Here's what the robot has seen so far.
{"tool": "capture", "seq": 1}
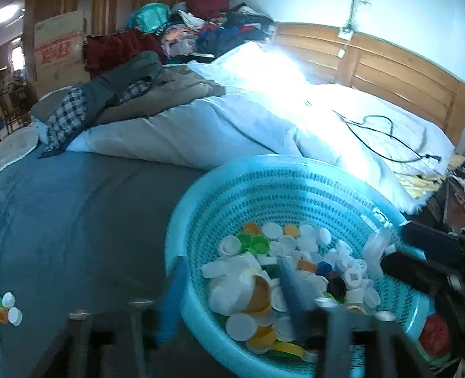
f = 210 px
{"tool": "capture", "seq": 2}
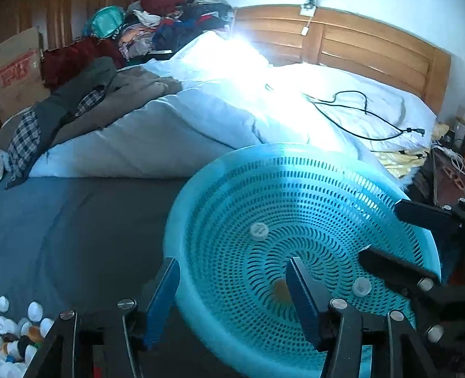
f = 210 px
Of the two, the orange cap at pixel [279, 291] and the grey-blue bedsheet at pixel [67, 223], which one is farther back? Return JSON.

{"value": "grey-blue bedsheet"}

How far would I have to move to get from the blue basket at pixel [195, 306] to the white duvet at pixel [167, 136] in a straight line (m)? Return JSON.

{"value_m": 0.424}

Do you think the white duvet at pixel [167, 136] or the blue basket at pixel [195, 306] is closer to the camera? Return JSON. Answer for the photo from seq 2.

{"value": "blue basket"}

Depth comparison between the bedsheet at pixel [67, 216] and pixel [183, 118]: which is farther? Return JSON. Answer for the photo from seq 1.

{"value": "pixel [183, 118]"}

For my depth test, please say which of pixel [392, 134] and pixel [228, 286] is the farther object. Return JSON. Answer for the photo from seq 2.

{"value": "pixel [392, 134]"}

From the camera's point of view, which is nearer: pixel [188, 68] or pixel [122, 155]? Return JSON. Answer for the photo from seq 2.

{"value": "pixel [122, 155]"}

